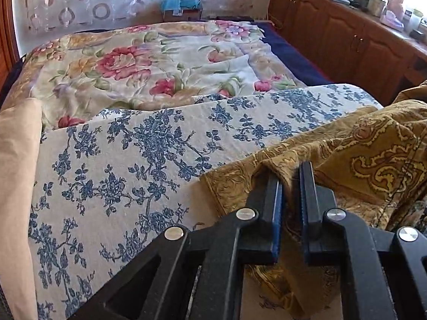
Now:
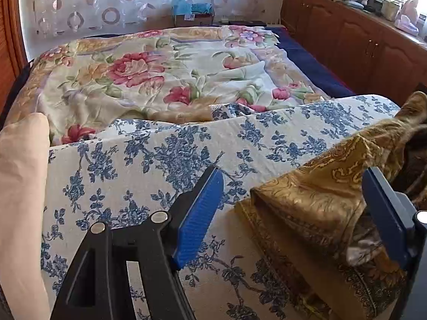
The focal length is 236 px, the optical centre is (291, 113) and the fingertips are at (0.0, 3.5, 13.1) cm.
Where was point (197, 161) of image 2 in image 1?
[170, 139]
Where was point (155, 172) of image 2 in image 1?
[133, 149]
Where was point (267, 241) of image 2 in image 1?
[225, 210]
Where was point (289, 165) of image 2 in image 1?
[254, 144]
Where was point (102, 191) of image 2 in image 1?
[86, 165]
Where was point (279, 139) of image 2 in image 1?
[246, 121]
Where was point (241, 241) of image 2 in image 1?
[203, 209]
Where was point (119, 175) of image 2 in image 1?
[102, 152]
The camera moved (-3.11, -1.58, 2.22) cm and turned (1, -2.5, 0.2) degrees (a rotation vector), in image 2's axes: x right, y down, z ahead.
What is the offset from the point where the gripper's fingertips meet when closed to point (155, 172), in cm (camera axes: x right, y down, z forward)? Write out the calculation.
Same point in image 1: (133, 149)
Lens distortion: too large to triangulate
Depth ≈ 20.6 cm
Right of the camera ≈ -13.9 cm
Down from the camera ≈ 6.0 cm
Offset = (right, down, depth) - fingertips = (-13.9, 6.0, 20.6) - (0.0, 3.5, 13.1) = (-13.9, 2.5, 7.5) cm
Would the fingertips close on that exact spot? no
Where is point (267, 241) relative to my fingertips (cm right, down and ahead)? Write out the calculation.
Same point in image 1: (225, 210)
Lens distortion: too large to triangulate
Depth ≈ 17.7 cm
Right of the camera ≈ -2.1 cm
Down from the camera ≈ 10.8 cm
Offset = (right, down, depth) - fingertips = (-2.1, 10.8, 17.7) - (0.0, 3.5, 13.1) = (-2.1, 7.3, 4.6) cm
Would the fingertips close on that exact spot? no
